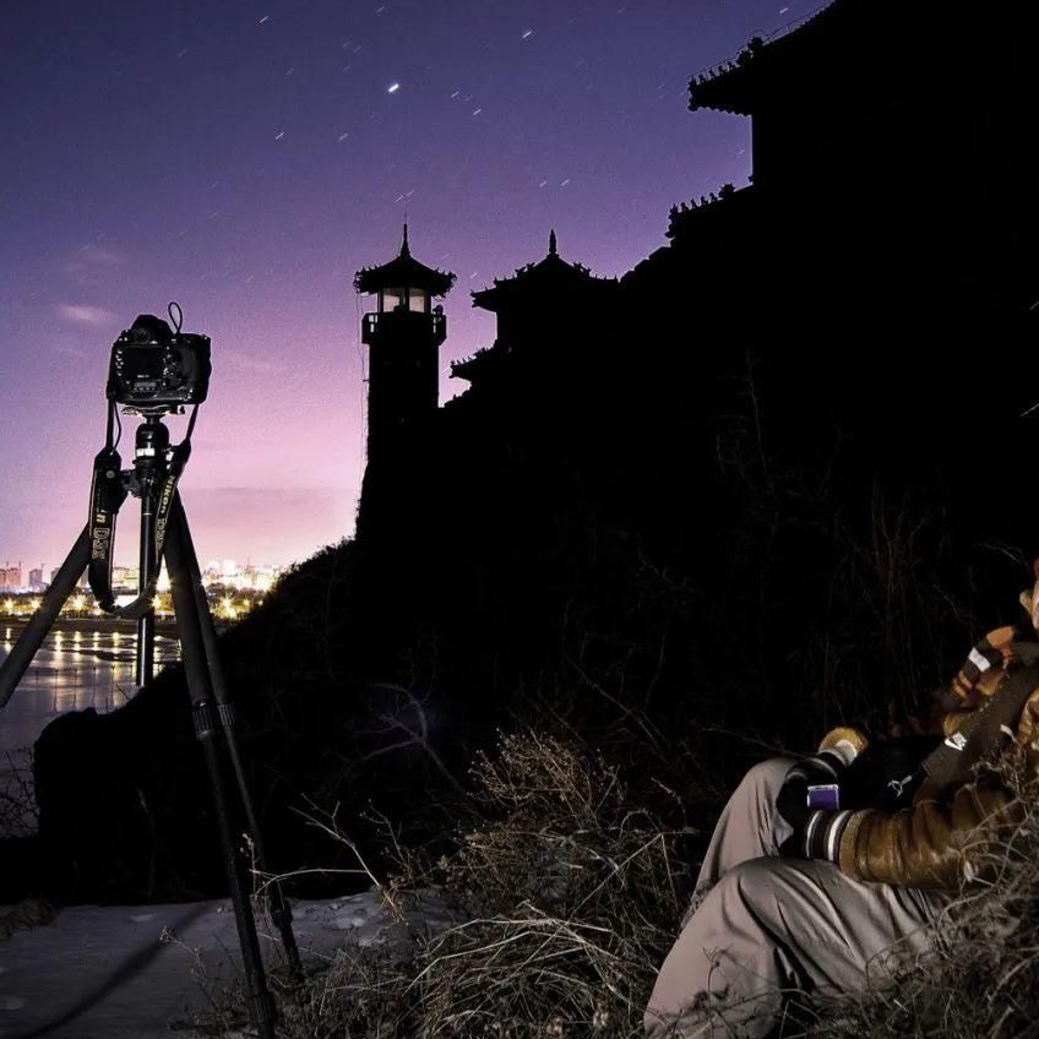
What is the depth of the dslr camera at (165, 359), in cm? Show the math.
Endpoints: (108, 366), (211, 365)
Real size ≈ 25.0 cm
Size in the image = √((211 - 108)² + (366 - 365)²) = 103 px
Focal length ≈ 1060 px
Depth = focal length · real size / size in the image = 1060 · 25.0 / 103 = 257.3 cm
